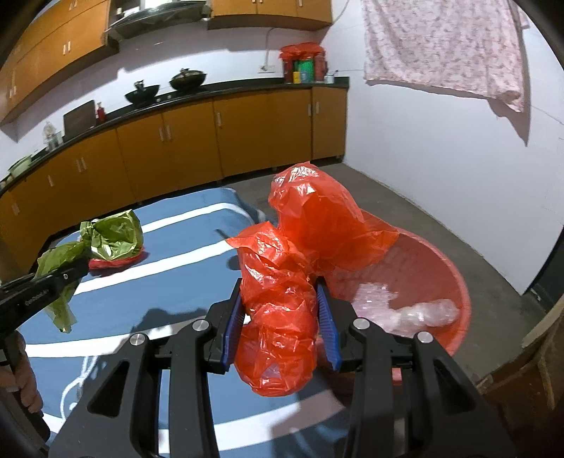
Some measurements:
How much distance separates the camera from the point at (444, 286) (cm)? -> 27.0
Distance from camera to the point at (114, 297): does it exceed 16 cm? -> yes
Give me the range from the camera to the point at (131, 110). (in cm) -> 141.6
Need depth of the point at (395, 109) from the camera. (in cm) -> 121.5
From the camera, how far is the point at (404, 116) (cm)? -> 117.1
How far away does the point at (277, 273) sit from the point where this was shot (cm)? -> 9.8
